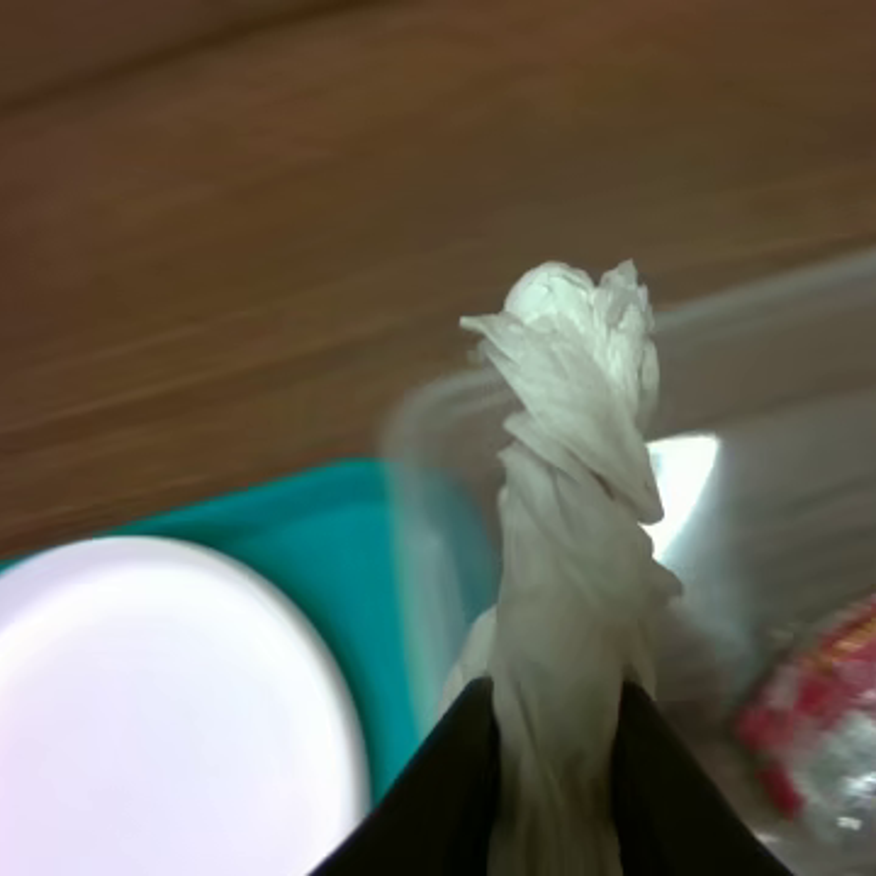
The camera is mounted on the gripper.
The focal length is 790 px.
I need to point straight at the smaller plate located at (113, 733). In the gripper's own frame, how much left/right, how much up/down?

left by 163 mm; down by 150 mm

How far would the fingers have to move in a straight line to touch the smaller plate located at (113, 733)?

265 mm

